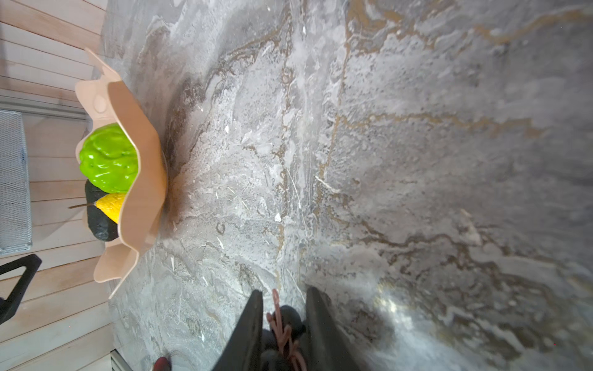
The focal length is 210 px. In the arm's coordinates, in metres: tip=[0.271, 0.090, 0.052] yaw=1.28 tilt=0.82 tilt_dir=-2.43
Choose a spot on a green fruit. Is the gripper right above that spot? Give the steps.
Green fruit: pixel (108, 156)
Where the gripper would land: (324, 268)
Gap right in the image ~ -0.201 m
Gap up in the image ~ 0.067 m
Image right, in the arm's axes = (cos(yaw), sin(yaw)) = (cos(1.28), sin(1.28)) = (0.287, 0.958)
Image up, in the arm's axes = (-sin(yaw), cos(yaw)) = (-0.958, 0.287)
Move = gap right * image right + gap up * image up = -0.201 * (0.287, 0.958) + 0.067 * (-0.958, 0.287) = (-0.122, -0.173) m
Goal = tip + move = (0.271, 0.090) + (-0.122, -0.173) = (0.149, -0.083) m
Length of the move = sqrt((-0.122)**2 + (-0.173)**2) = 0.212 m
Lined up (within 0.02 m)? 0.212 >= 0.02, so no
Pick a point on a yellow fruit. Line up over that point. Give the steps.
Yellow fruit: pixel (110, 202)
Where the gripper would land: (324, 268)
Gap right in the image ~ -0.242 m
Gap up in the image ~ 0.020 m
Image right, in the arm's axes = (cos(yaw), sin(yaw)) = (cos(1.28), sin(1.28)) = (0.287, 0.958)
Image up, in the arm's axes = (-sin(yaw), cos(yaw)) = (-0.958, 0.287)
Move = gap right * image right + gap up * image up = -0.242 * (0.287, 0.958) + 0.020 * (-0.958, 0.287) = (-0.089, -0.226) m
Goal = tip + move = (0.271, 0.090) + (-0.089, -0.226) = (0.182, -0.136) m
Length of the move = sqrt((-0.089)**2 + (-0.226)**2) = 0.243 m
Lined up before moving (within 0.02 m)? 0.243 >= 0.02, so no
